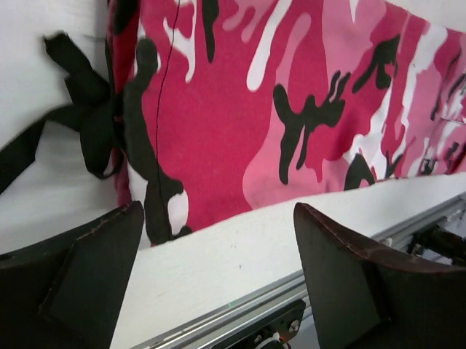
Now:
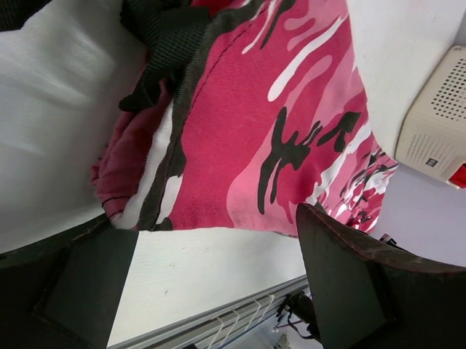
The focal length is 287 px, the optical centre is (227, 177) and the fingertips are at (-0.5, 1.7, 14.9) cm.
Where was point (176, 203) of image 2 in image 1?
[190, 211]
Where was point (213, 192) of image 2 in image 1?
[226, 187]
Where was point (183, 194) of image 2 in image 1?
[195, 202]
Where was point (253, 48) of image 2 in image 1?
[199, 68]
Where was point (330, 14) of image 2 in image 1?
out of view
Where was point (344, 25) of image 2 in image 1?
out of view
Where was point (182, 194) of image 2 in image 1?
[193, 203]
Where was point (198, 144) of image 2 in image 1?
[186, 163]
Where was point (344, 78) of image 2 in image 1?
[339, 21]
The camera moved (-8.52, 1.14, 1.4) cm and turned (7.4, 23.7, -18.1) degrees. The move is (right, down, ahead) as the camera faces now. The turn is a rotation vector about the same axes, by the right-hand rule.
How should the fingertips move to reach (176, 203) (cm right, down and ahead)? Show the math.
Same point in image 1: (190, 211)
Lens distortion: small
Corrected for the turn = (190, 211) rotated by (-7.4, -23.7, 18.1) degrees = (36, 221)
Disparity in x = 36 − 176 = -140 px
Pixels from centre = 36 − 227 = -191 px
Depth = (focal length × move right − pixels from centre × move ahead) ÷ disparity = (287 × (-8.52) − (-191) × 1.4) ÷ (-140) = (-2445.24 − (-267.4)) ÷ (-140) = -2177.84 ÷ (-140) = 15.6 cm
Right of the camera = (x − centre x) × depth ÷ focal length = (176 − 227) × 15.6 ÷ 287 = -2.8 cm
Down from the camera = (y − centre y) × depth ÷ focal length = (203 − 177) × 15.6 ÷ 287 = 1.4 cm
From the fingertips = (right, down, depth) − fingertips = (-2.8, 1.4, 15.6) − (-0.5, 1.7, 14.9) = (-2.3, -0.3, 0.7) cm
Between the fingers? maybe
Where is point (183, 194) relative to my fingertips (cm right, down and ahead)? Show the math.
Same point in image 1: (195, 202)
Lens distortion: small
Corrected for the turn = (195, 202) rotated by (-7.4, -23.7, 18.1) degrees = (47, 212)
Disparity in x = 47 − 183 = -136 px
Pixels from centre = 47 − 227 = -180 px
Depth = (focal length × move right − pixels from centre × move ahead) ÷ disparity = (287 × (-8.52) − (-180) × 1.4) ÷ (-136) = (-2445.24 − (-252)) ÷ (-136) = -2193.24 ÷ (-136) = 16.1 cm
Right of the camera = (x − centre x) × depth ÷ focal length = (183 − 227) × 16.1 ÷ 287 = -2.5 cm
Down from the camera = (y − centre y) × depth ÷ focal length = (194 − 177) × 16.1 ÷ 287 = 1.0 cm
From the fingertips = (right, down, depth) − fingertips = (-2.5, 1.0, 16.1) − (-0.5, 1.7, 14.9) = (-2.0, -0.7, 1.2) cm
Between the fingers? maybe
